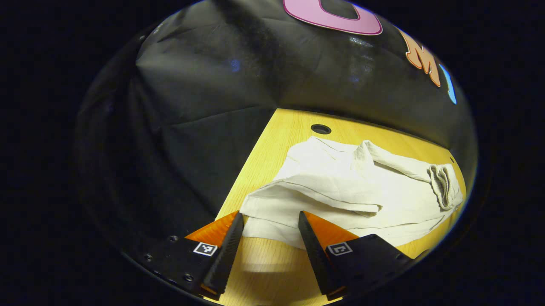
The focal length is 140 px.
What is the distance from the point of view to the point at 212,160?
0.45 m

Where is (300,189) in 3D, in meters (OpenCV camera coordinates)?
(0.031, 0.042, 0.144)

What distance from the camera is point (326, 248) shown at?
62mm

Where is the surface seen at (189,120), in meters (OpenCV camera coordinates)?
(-0.249, -0.122, 0.342)

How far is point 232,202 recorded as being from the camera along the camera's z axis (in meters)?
0.18

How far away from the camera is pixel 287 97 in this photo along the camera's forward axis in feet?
1.28

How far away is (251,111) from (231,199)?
0.31 meters

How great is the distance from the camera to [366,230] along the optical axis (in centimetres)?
11.8

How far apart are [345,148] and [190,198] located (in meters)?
0.54

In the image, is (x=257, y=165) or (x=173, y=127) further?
(x=173, y=127)

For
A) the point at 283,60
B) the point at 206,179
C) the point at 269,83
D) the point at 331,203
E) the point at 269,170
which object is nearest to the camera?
the point at 331,203

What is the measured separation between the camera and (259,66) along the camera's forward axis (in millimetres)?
303

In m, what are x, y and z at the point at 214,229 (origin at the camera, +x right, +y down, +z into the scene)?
(-0.049, 0.071, 0.092)

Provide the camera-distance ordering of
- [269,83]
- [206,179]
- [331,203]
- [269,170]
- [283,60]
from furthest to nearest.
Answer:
[206,179] → [269,83] → [283,60] → [269,170] → [331,203]

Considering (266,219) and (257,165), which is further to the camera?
(257,165)

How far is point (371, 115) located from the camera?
1.176ft

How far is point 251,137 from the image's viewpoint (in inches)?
17.65

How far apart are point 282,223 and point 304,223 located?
0.04 meters

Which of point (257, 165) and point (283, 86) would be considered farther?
point (283, 86)

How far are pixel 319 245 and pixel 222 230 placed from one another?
0.08m

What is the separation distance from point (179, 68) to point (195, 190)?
0.48m

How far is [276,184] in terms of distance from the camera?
0.15 meters

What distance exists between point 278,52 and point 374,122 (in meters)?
0.41
